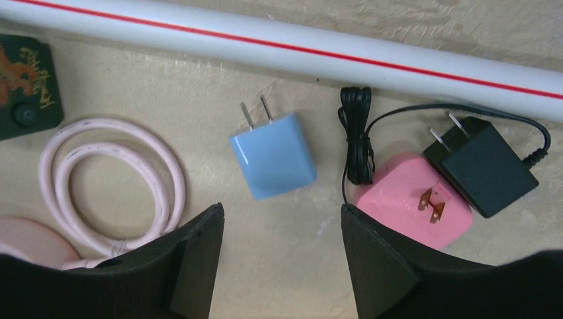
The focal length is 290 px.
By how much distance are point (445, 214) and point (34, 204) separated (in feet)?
0.98

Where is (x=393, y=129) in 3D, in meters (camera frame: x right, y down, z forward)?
(0.067, -0.021, 0.182)

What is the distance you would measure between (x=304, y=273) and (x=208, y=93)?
0.15 metres

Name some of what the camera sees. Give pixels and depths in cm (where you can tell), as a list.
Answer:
- black two-prong adapter (481, 167): 15.9 cm
- light blue two-prong charger plug (272, 156): 16.5 cm
- coiled pink cable (113, 173)
- dark green square block (26, 87): 16.8 cm

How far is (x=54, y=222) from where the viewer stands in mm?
227

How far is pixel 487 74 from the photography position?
0.476 feet

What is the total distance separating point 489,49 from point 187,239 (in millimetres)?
187

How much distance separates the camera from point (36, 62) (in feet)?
0.57

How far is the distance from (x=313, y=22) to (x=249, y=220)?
0.451 ft

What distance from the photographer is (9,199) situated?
22.4cm

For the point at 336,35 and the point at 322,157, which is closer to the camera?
the point at 336,35

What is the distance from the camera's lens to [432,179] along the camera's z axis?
173 millimetres

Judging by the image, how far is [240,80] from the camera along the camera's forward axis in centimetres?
18.0

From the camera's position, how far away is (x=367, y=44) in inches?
5.78

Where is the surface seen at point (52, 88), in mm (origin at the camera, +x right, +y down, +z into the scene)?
(-152, -48, 185)

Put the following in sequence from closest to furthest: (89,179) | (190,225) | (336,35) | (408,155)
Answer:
(190,225), (336,35), (408,155), (89,179)

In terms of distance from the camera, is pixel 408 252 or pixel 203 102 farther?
pixel 203 102

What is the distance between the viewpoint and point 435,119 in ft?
0.58
